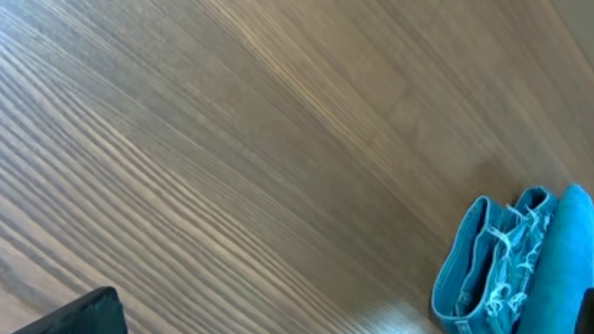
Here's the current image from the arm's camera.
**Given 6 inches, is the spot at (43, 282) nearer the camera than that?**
No.

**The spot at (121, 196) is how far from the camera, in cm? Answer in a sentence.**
The camera is separated from the spot at (121, 196) by 35.7 centimetres.

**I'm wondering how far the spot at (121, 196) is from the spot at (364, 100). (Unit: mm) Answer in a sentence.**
From the spot at (364, 100) to the spot at (121, 196) it is 231 millimetres.

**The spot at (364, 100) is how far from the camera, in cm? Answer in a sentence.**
The distance from the camera to the spot at (364, 100) is 45.3 centimetres.

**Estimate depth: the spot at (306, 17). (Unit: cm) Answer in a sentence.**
The camera sees the spot at (306, 17) at a depth of 42.5 centimetres.

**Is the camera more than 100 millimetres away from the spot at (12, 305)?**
Yes.

